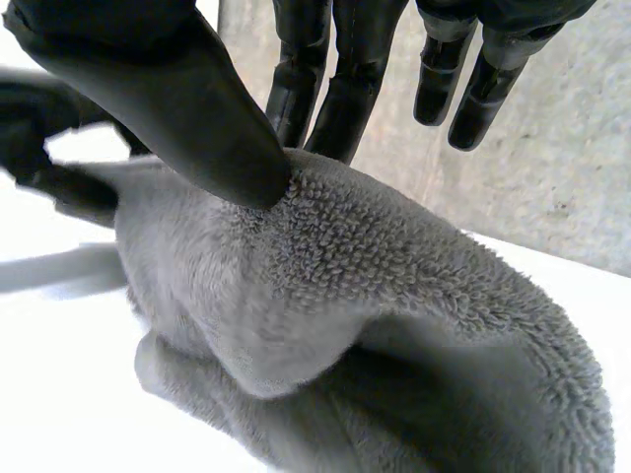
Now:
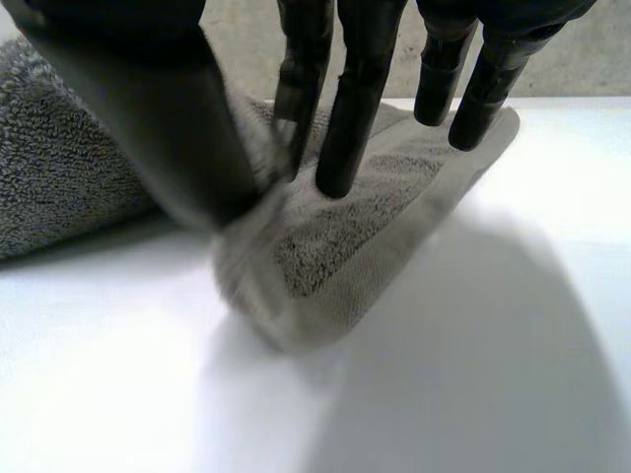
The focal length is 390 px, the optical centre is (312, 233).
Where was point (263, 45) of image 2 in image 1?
[402, 158]
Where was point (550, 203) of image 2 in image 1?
out of view
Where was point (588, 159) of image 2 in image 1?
out of view
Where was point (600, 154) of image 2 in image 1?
out of view
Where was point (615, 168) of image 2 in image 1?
out of view
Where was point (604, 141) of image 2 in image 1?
out of view
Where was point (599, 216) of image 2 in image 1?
out of view
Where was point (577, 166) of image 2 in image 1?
out of view
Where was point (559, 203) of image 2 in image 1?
out of view
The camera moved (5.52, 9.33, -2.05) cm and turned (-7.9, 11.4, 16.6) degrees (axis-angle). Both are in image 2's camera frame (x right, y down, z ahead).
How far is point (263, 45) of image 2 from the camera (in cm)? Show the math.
Same point in image 1: (402, 158)
Lens distortion: small
With the camera's turn undone = (402, 158) rotated by (7.9, -11.4, -16.6) degrees = (292, 91)
Disparity in y = 91 − 45 = 46 px
Pixels from centre = 91 − 233 = -142 px
Depth = (focal length × move down − pixels from centre × move ahead) ÷ disparity = (390 × 9.33 − (-142) × (-2.05)) ÷ 46 = (3638.7 − 291.1) ÷ 46 = 3347.6 ÷ 46 = 72.8 cm
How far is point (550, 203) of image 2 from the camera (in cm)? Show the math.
Same point in image 1: out of view, so can't triangulate
Depth ≈ 32.0 cm
